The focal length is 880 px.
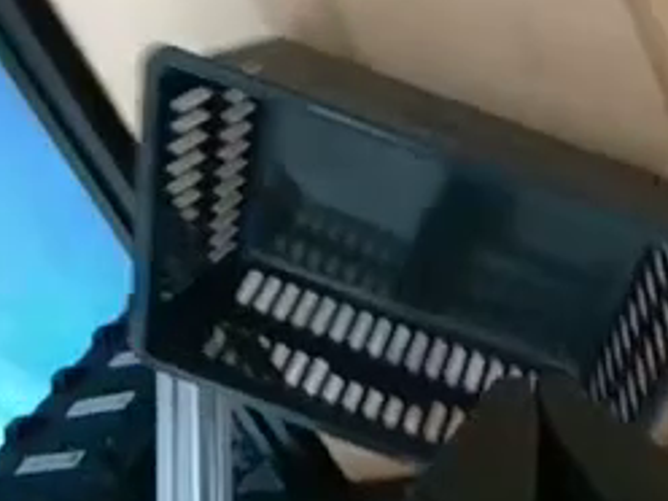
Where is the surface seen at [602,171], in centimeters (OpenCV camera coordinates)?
(7.4, -2.2, 23.4)

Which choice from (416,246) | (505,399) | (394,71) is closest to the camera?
(505,399)

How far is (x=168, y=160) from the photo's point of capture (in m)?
0.243

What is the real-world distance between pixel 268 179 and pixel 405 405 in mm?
85

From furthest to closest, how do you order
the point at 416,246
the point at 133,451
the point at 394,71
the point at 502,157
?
the point at 133,451 → the point at 416,246 → the point at 394,71 → the point at 502,157

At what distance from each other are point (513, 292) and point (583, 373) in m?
0.038

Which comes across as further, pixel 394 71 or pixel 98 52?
pixel 98 52

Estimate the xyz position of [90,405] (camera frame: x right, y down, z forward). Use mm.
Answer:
(-132, 86, 503)

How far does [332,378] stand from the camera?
0.910ft

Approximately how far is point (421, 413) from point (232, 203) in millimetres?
89

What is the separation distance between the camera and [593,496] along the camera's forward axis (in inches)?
2.96

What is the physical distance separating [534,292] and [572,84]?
7.1 cm

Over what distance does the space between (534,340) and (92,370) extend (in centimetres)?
33.6

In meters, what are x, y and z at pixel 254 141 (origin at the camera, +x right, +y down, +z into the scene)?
(-0.023, -0.033, 0.276)

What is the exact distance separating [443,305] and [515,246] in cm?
3.6

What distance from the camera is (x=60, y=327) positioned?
1.500 meters

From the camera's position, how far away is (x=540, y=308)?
0.920ft

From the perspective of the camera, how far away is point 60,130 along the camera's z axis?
313 millimetres

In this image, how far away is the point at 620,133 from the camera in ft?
0.794

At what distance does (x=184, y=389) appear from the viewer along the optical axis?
321mm

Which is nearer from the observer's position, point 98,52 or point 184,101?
point 184,101

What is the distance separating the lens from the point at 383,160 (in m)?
0.272
